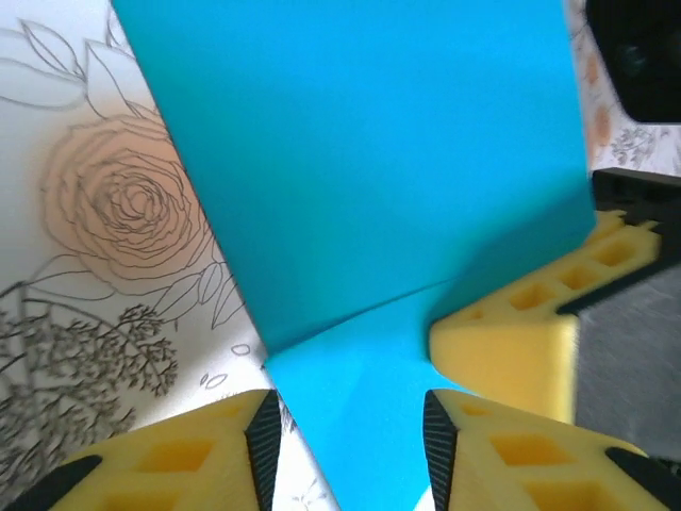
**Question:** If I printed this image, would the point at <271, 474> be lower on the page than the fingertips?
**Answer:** yes

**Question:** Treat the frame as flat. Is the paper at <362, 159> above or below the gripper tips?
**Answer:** above

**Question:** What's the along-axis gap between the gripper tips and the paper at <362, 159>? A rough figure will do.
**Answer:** 5cm

